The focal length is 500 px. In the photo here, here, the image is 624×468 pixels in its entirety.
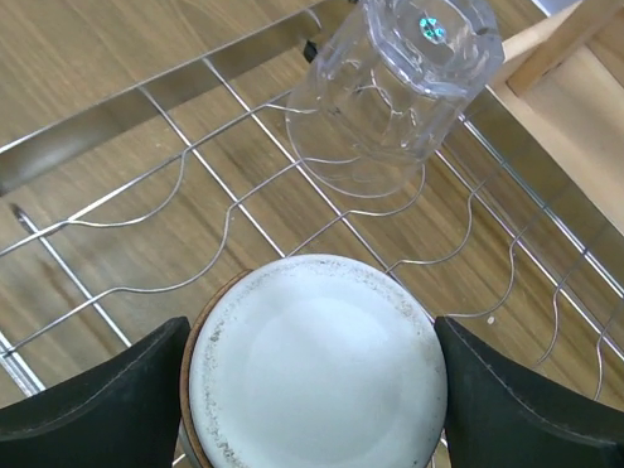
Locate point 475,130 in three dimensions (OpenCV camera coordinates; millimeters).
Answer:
(111, -70, 334)

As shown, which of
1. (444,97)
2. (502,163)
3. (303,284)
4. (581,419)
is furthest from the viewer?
(502,163)

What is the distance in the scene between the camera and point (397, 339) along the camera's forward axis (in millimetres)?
122

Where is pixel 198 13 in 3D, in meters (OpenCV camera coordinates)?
(-0.079, -0.154, 0.358)

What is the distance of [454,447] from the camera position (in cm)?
11.9

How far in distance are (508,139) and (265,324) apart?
0.825 ft

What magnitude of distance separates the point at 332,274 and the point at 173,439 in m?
0.059

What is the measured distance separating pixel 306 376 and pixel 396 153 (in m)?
0.157

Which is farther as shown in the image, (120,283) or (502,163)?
(502,163)

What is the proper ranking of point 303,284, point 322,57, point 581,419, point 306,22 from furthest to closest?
point 306,22, point 322,57, point 303,284, point 581,419

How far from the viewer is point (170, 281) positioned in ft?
0.901

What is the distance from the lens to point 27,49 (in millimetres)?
309

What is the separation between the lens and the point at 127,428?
9.8 cm

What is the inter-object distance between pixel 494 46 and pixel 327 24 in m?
0.138

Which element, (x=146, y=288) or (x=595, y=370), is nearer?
(x=146, y=288)

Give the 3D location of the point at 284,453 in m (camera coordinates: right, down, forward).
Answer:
(-0.006, 0.048, 0.105)

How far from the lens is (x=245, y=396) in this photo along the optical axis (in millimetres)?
110

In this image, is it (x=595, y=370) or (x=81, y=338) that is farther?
(x=595, y=370)

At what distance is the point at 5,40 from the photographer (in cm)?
30.7

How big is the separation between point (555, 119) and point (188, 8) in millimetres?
304

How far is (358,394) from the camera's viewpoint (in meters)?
0.114

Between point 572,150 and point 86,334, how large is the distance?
15.17 inches

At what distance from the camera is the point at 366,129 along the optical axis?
0.240 metres
